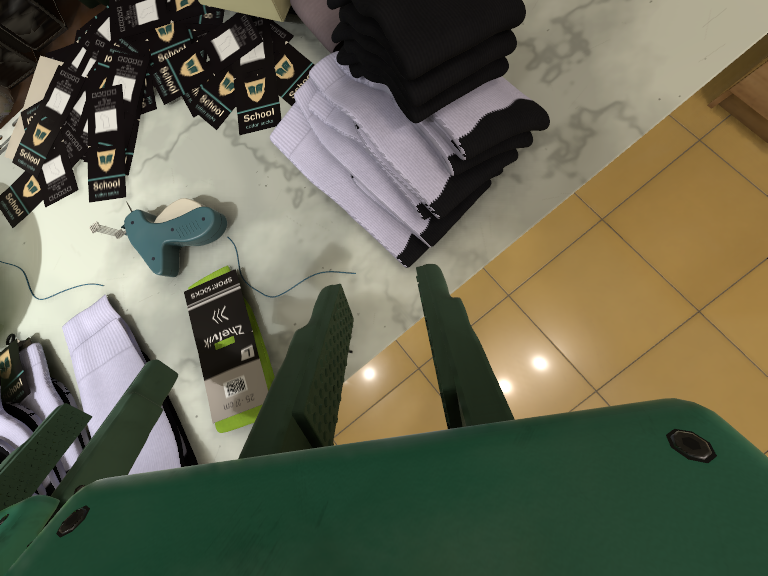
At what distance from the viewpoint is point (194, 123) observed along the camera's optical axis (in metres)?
0.33

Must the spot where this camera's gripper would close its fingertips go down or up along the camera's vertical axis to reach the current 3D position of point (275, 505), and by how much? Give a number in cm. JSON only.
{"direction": "down", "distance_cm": 3.5}

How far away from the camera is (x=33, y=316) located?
335mm

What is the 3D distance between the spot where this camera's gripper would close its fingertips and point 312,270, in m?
0.16

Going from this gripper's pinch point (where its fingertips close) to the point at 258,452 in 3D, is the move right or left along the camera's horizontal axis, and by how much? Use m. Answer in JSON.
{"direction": "left", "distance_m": 0.028}

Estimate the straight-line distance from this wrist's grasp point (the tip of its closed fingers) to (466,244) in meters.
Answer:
0.15

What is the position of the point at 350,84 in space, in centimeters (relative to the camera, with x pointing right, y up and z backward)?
(-3.2, 19.3, -26.5)

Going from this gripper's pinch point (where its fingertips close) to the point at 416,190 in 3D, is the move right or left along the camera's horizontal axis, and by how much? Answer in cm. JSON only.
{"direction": "right", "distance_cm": 2.7}

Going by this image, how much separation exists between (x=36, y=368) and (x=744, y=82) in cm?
167.4

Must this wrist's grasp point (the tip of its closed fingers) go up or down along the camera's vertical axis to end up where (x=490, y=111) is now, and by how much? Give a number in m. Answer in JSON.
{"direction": "up", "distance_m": 0.123}

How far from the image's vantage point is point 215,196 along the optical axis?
315 millimetres

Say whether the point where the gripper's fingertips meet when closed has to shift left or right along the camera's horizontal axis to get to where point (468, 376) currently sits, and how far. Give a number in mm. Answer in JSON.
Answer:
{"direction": "right", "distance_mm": 21}

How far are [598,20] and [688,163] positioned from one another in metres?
1.04

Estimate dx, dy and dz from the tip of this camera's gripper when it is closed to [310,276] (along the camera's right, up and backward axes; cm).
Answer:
(-7.6, 0.9, -14.2)

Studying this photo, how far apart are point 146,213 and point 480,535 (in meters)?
0.40

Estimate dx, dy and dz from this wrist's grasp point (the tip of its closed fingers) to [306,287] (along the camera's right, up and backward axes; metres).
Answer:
(-0.080, -0.002, -0.142)

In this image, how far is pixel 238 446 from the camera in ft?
0.93

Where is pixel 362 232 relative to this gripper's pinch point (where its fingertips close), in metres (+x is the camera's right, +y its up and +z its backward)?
(-0.022, 0.054, -0.139)

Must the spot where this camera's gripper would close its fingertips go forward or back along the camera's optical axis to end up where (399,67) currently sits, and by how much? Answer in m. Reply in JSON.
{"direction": "forward", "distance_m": 0.023}

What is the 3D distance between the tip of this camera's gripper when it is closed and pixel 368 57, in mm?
169
